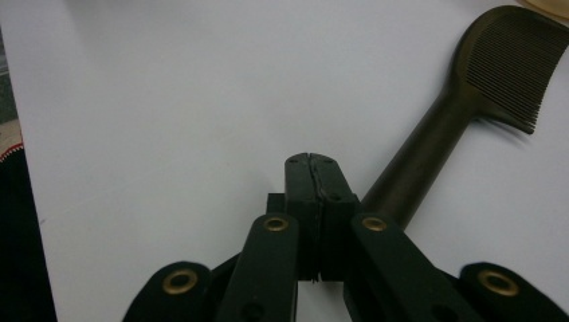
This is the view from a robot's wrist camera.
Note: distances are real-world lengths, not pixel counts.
how far apart pixel <179, 35> and pixel <258, 242>
=> 16.0 cm
If you measured from the camera, how much farther would pixel <179, 35> be than pixel <124, 227>?
=> 5.8 cm
Could you check which is nearer to the camera, pixel <128, 149> or the black comb at <495, 61>?
=> Pixel <128, 149>
Does pixel <125, 112> or pixel <108, 26> sit farther from the camera?
=> Pixel <108, 26>
What is the distance between the black comb at <495, 61> and pixel <215, 62>, measured point to point?
=> 15.7 cm
